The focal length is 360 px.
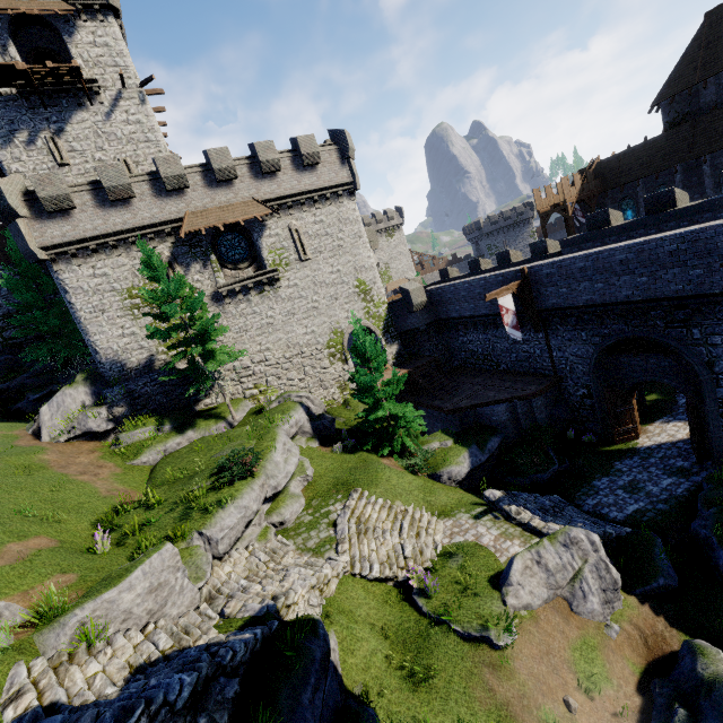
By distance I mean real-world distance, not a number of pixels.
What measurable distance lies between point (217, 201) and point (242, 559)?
2049cm

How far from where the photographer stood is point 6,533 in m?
10.7

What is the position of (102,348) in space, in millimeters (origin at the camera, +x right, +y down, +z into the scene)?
(-14960, -750, 20859)

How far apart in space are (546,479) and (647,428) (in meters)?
7.44

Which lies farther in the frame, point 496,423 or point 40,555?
point 496,423

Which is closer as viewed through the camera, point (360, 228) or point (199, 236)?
point (199, 236)

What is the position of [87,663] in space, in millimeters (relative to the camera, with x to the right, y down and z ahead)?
(-5456, 6018, 7199)

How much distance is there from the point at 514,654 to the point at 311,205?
26.2m

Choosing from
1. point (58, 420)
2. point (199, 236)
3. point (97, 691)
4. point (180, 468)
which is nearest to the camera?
point (97, 691)

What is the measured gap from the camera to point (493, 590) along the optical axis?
11.2 meters

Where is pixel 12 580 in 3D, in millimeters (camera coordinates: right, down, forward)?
(-8835, 5541, 9164)

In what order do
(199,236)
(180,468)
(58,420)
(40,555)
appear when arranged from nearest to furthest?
(40,555) → (180,468) → (58,420) → (199,236)

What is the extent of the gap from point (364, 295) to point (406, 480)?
15573mm

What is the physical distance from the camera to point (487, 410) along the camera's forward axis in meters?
21.9

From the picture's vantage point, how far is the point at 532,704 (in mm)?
9000

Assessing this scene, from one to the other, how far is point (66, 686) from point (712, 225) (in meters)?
22.7

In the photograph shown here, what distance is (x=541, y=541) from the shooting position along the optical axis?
11.4 m

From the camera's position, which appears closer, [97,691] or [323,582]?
[97,691]

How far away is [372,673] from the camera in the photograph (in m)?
9.68

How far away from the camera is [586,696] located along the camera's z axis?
940cm

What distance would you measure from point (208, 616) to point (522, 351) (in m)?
22.0

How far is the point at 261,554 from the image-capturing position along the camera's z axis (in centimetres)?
1260

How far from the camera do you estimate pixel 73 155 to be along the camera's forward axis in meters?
24.2
